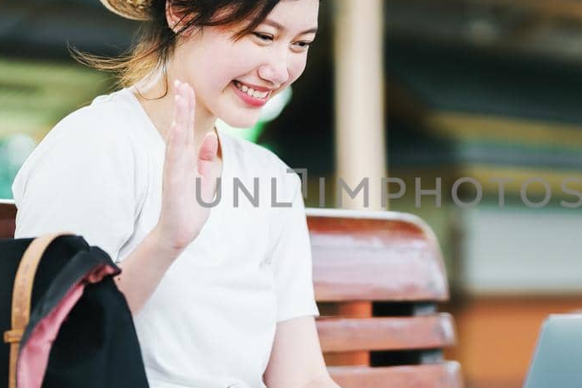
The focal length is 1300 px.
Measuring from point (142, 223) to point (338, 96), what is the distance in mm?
7968

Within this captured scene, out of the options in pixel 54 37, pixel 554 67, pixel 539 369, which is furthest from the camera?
pixel 554 67

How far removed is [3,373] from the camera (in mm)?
1342

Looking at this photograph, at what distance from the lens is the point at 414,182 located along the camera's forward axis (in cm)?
1371

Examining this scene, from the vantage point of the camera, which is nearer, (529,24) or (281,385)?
(281,385)

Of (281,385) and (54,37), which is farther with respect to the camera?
(54,37)

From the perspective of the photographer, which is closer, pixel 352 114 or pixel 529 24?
pixel 352 114

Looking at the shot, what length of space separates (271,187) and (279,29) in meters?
0.27

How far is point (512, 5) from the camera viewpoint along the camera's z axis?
1266 centimetres

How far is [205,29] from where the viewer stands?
67.0 inches

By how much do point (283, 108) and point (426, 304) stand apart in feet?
41.4

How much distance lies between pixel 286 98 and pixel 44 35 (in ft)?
11.0

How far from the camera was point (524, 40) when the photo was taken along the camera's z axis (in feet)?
45.2

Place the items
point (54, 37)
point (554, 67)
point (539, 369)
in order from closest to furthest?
point (539, 369)
point (54, 37)
point (554, 67)

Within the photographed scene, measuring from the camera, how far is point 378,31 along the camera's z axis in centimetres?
968

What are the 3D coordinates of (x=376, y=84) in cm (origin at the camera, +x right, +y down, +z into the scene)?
(63, -80, 949)

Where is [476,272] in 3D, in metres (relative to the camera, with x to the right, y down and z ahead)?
(1.93, 0.81, 13.40)

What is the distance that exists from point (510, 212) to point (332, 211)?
11780 millimetres

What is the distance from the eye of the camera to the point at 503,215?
45.2ft

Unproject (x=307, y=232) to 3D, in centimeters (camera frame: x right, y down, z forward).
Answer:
(2, 6, 190)

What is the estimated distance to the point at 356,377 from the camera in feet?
7.13

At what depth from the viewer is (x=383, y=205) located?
11323 mm

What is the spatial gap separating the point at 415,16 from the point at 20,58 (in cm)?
380
